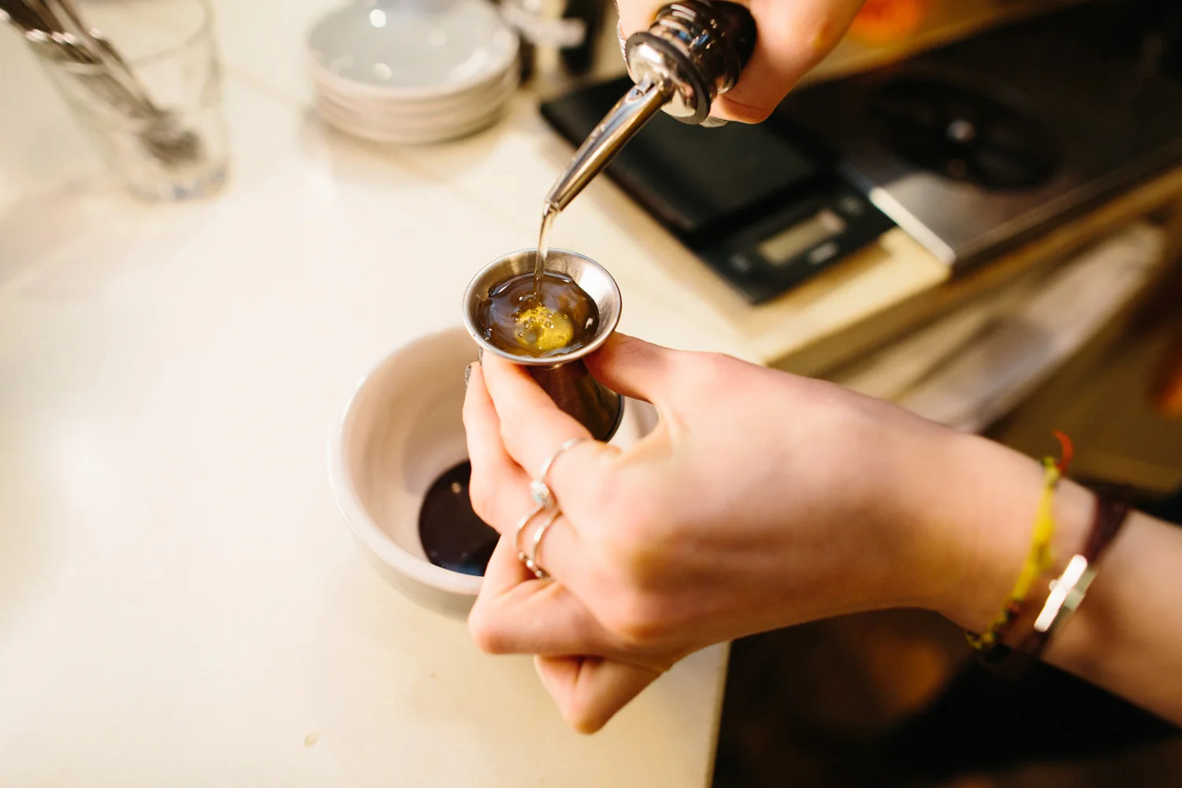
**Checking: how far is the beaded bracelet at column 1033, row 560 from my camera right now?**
Roughly 26.6 cm

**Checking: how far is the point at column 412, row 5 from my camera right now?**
Roughly 49.4 cm

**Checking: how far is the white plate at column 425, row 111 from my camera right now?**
Roughly 44.0 cm

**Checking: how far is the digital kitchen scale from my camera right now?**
Roughly 41.5 cm

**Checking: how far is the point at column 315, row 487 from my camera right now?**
Roughly 33.3 cm

